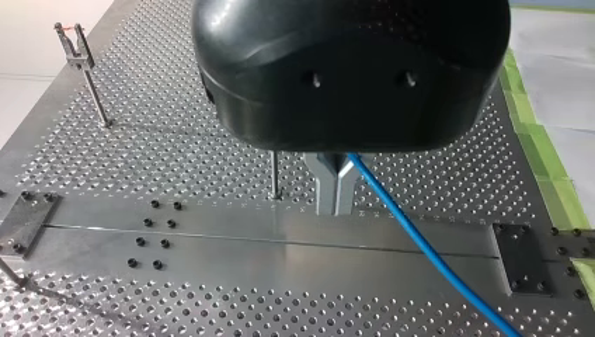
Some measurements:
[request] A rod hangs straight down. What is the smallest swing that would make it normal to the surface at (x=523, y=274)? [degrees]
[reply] 4
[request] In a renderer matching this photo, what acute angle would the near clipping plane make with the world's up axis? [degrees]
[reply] 47
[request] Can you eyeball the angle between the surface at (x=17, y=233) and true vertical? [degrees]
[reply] 87
